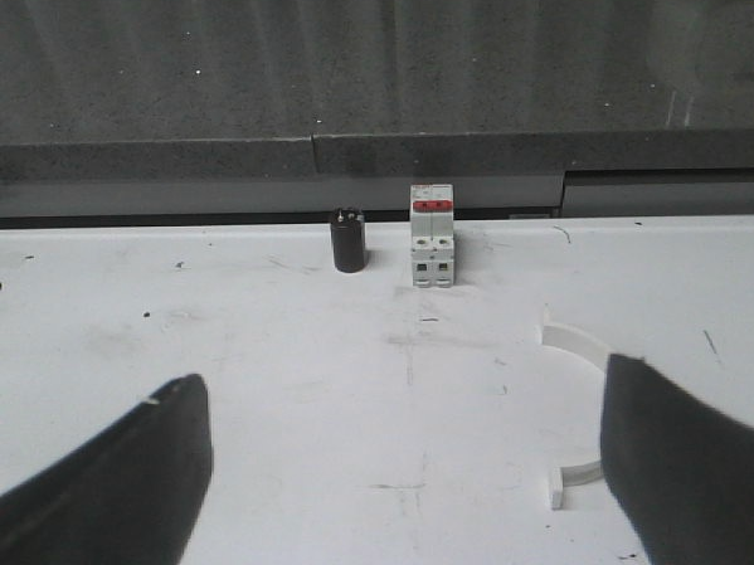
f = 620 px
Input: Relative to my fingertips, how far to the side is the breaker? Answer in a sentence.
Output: The side-to-side move that centers the gripper on the breaker is 0.021m right.
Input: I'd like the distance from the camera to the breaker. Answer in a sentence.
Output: From the look of it, the breaker is 0.497m from the camera.
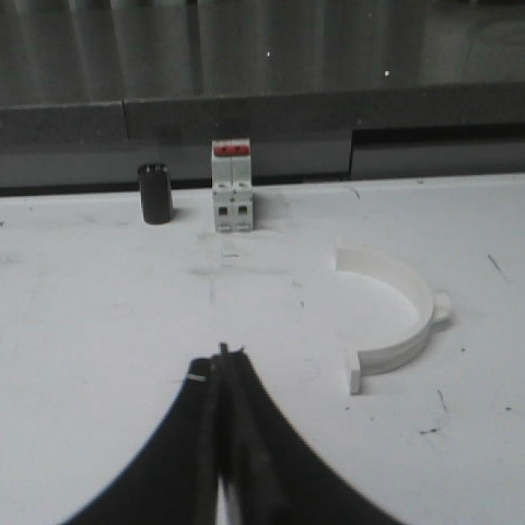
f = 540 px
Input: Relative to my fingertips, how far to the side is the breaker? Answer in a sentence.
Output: The side-to-side move that centers the gripper on the breaker is 0.011m right.
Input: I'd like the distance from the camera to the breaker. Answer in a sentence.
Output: From the look of it, the breaker is 0.472m from the camera.
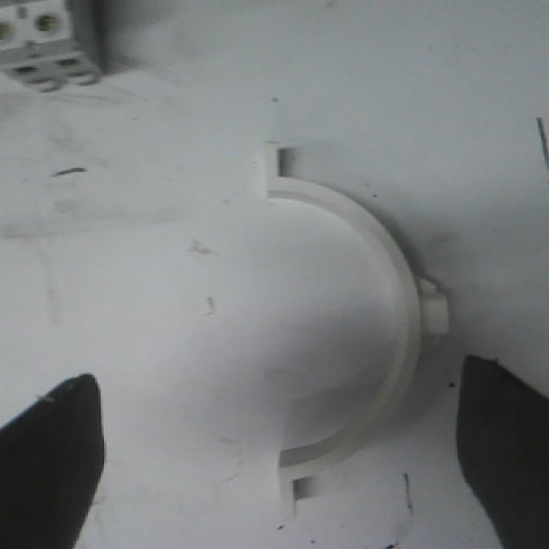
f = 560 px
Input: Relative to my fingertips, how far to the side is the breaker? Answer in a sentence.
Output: The side-to-side move that centers the gripper on the breaker is 0.091m left.
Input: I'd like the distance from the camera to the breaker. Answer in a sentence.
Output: From the look of it, the breaker is 0.214m from the camera.
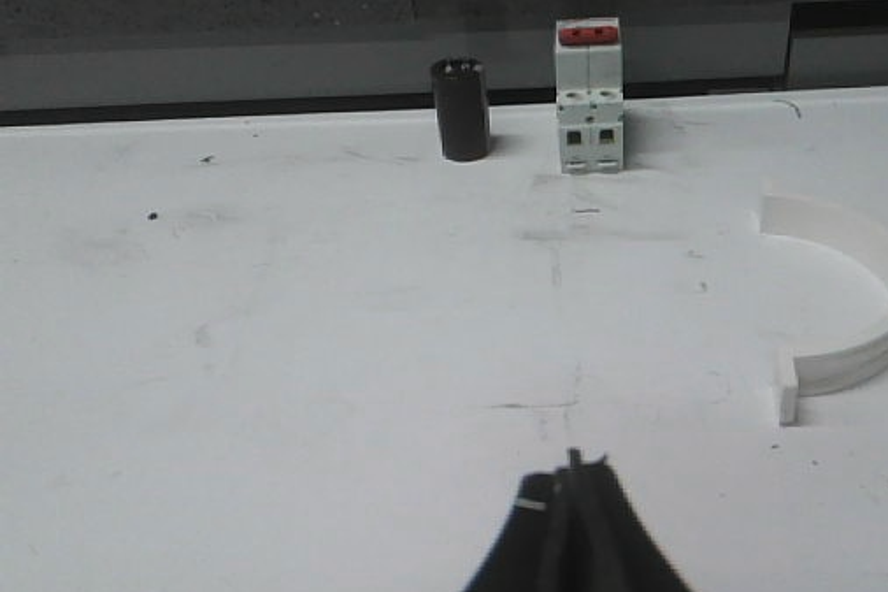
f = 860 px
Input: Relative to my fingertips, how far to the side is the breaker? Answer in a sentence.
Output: The side-to-side move that centers the gripper on the breaker is 0.010m right.
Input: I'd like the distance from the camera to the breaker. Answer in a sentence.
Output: From the look of it, the breaker is 0.452m from the camera.
